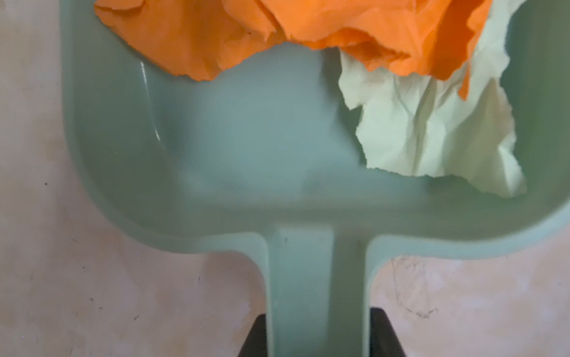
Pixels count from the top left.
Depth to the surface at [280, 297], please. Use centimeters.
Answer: Approximately 8.1 cm.
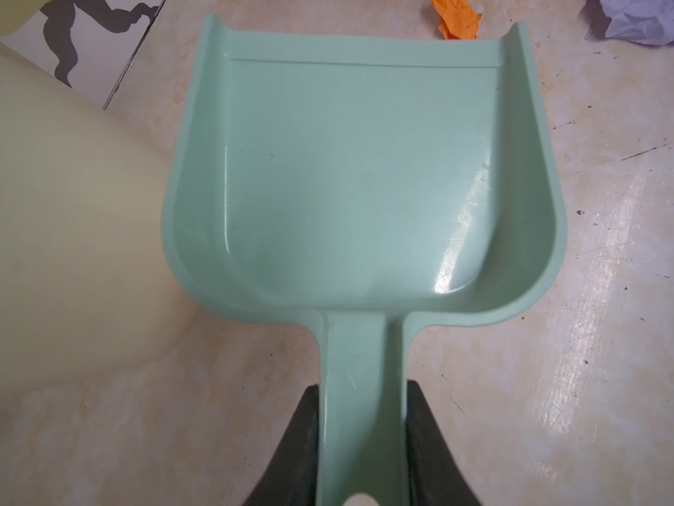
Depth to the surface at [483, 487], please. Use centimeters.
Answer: Approximately 20.5 cm.
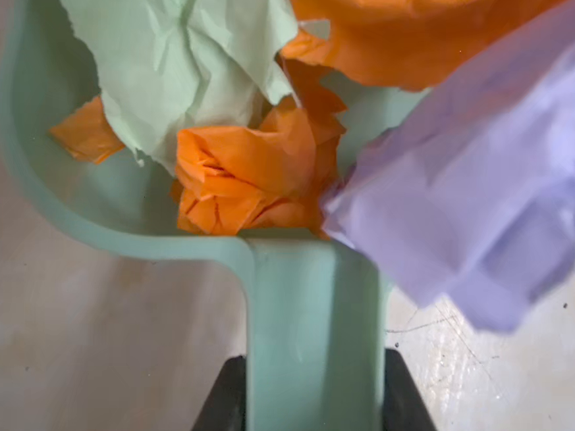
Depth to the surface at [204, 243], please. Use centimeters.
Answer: Approximately 8.8 cm.
